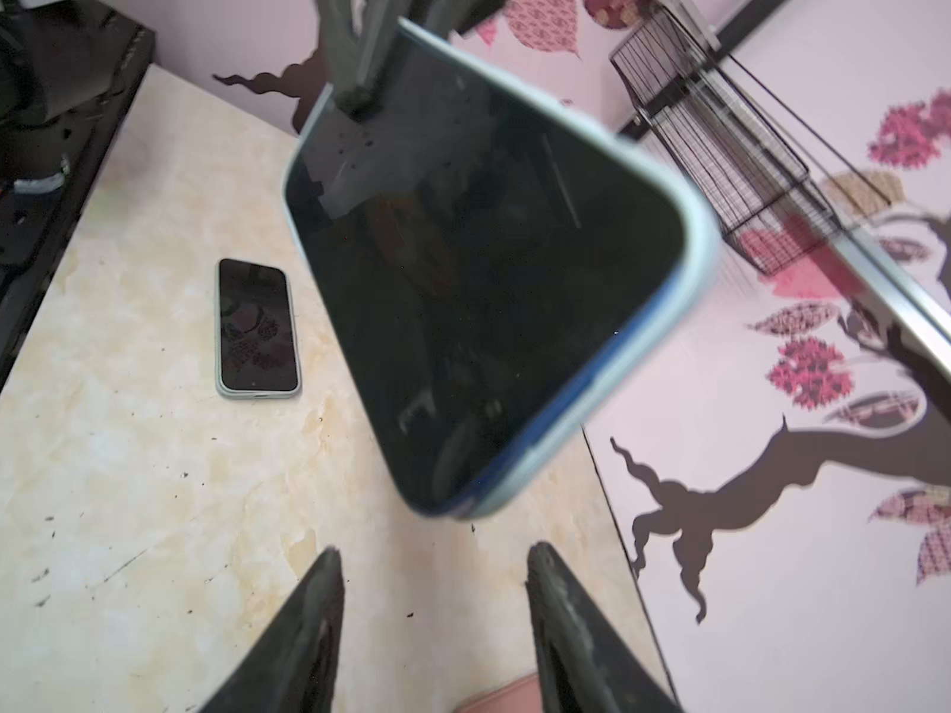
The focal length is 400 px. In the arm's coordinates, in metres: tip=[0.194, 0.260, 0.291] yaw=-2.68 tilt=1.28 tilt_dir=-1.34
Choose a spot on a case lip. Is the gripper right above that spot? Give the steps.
Case lip: at (688, 246)
Spot straight below the gripper: (179, 669)
Offset right in the image ≈ -0.017 m, after correcting for the viewing angle (in raw pixels, the point is right of the landing spot)
Offset up in the image ≈ 0.020 m
Image right, in the arm's axes = (cos(yaw), sin(yaw)) = (cos(-2.68), sin(-2.68)) = (-0.895, -0.445)
Image up, in the arm's axes = (-sin(yaw), cos(yaw)) = (0.445, -0.895)
Move = offset right × image right + offset up × image up = -0.017 × (-0.895, -0.445) + 0.020 × (0.445, -0.895) = (0.024, -0.010) m
Target = tip + move = (0.194, 0.260) + (0.024, -0.010) = (0.218, 0.250) m
Length of the move = √(0.024² + (-0.010)²) = 0.026 m
Lined up (within 0.02 m)? 0.026 ≥ 0.02, so no
